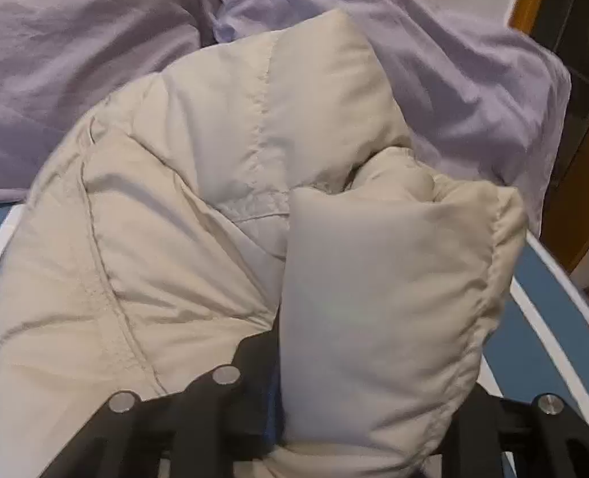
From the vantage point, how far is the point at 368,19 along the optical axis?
0.35m

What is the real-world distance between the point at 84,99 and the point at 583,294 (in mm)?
755

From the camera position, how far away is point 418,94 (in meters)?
0.40

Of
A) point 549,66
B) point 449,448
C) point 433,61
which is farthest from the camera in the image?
point 549,66

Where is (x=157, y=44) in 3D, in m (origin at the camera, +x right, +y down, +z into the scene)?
(-0.178, -0.237, 0.364)

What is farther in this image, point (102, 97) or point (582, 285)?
point (582, 285)

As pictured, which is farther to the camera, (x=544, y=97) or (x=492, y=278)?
(x=544, y=97)

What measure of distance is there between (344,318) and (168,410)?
0.160ft

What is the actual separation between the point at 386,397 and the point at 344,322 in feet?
0.06

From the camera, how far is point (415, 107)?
1.356 feet

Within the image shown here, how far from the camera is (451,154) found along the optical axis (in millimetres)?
471

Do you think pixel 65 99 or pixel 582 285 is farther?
pixel 582 285

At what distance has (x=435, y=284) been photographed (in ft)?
0.20

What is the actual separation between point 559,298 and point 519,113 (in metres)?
0.29

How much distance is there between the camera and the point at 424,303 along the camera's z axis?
0.205 feet

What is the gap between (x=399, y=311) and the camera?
63 mm

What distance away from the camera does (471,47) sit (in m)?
0.40

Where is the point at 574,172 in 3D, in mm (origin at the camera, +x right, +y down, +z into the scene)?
(1241, -294, 1177)

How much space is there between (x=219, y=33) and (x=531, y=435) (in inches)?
18.33

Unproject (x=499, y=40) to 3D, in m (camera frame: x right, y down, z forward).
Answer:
(0.311, -0.312, 0.412)

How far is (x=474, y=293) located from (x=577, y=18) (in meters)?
1.41

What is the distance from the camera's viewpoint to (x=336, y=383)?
68 millimetres

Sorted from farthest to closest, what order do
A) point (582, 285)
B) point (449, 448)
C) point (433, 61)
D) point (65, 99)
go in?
point (582, 285) > point (433, 61) > point (65, 99) > point (449, 448)
